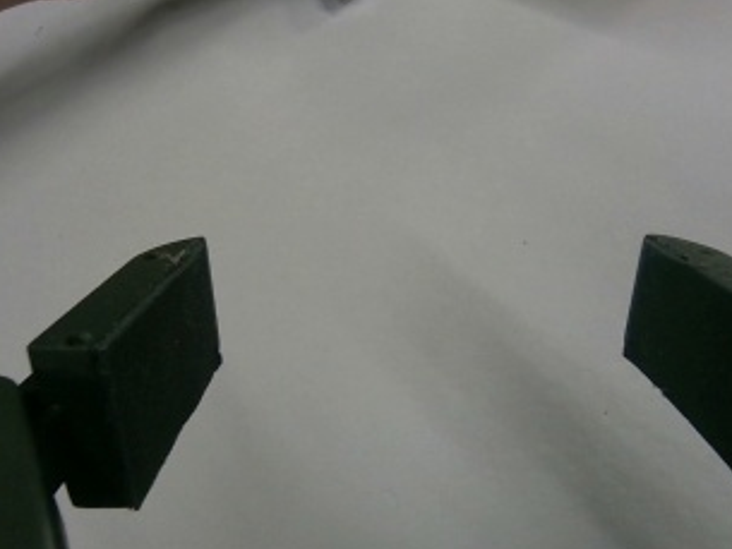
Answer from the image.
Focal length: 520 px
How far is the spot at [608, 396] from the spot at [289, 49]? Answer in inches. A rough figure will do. 9
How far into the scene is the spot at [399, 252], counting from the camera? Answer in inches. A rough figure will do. 7
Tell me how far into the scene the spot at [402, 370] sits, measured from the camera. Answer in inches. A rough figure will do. 6
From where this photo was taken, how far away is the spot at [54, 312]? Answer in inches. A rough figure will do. 9
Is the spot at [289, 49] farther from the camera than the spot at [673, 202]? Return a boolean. True
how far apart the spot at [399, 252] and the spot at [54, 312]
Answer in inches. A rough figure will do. 6
